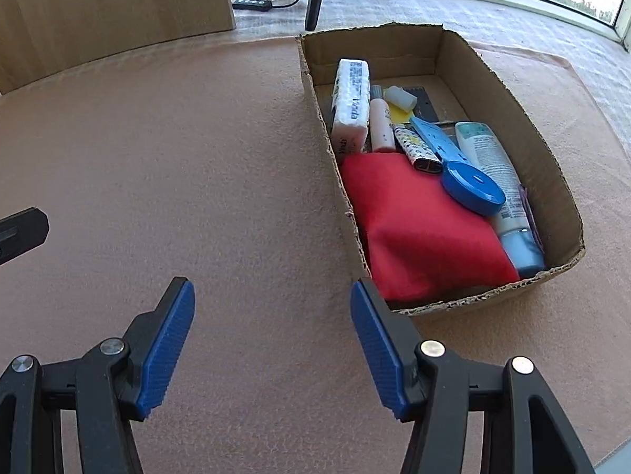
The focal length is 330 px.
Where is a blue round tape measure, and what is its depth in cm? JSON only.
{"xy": [472, 188], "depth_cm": 17.6}
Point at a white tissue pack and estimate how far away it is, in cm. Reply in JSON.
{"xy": [350, 104], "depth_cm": 22.8}
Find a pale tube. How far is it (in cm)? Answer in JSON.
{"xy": [495, 162], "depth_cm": 21.3}
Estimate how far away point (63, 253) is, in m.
0.270
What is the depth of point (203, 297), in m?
0.232
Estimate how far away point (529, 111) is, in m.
0.279
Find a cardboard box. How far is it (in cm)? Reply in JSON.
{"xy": [533, 144], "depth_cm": 19.5}
